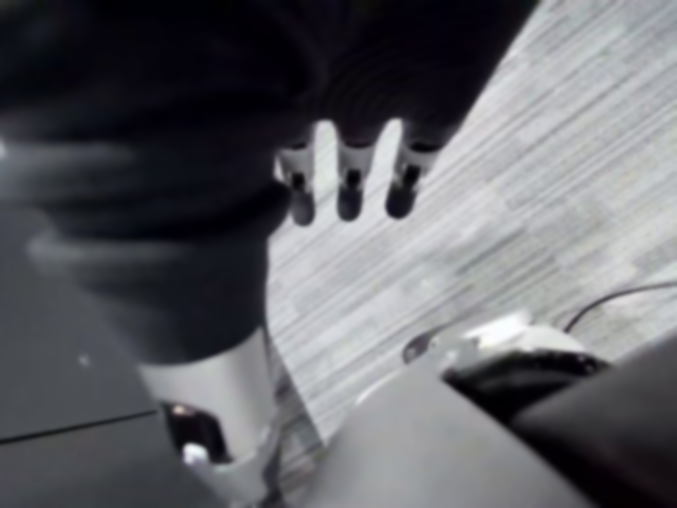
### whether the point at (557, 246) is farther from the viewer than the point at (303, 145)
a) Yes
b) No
a

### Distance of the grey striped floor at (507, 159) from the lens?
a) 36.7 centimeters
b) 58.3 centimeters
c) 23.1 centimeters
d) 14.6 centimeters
b

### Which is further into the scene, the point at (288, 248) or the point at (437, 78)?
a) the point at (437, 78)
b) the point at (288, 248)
b

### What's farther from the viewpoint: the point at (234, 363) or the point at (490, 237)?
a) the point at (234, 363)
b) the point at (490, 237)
b

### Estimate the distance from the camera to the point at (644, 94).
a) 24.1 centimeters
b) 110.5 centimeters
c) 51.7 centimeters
c

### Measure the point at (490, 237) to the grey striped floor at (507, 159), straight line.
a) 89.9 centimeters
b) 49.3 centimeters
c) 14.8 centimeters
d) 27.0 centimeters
c

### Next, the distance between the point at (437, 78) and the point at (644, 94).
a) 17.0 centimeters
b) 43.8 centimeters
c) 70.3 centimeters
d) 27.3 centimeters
c

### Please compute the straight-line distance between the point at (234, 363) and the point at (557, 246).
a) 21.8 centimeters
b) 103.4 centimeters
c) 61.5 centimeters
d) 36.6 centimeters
c

